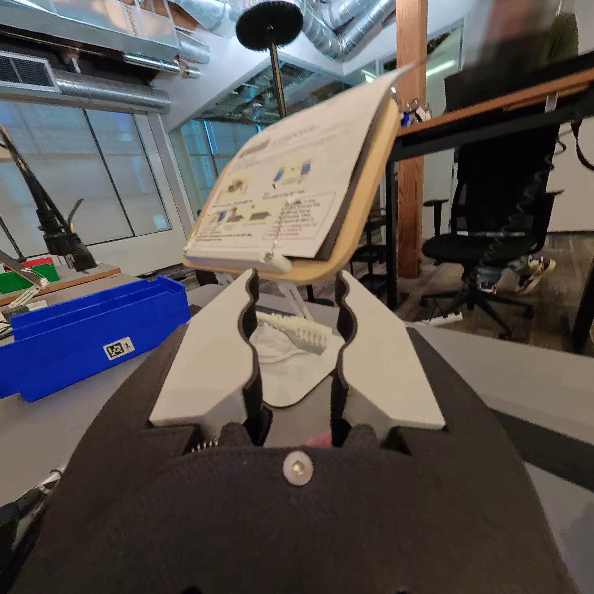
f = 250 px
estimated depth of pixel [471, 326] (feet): 5.4
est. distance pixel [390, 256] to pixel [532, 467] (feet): 5.9
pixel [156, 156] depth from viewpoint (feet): 15.6
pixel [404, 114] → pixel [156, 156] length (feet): 16.6
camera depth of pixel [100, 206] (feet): 14.1
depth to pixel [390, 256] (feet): 6.1
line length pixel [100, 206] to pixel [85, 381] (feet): 17.1
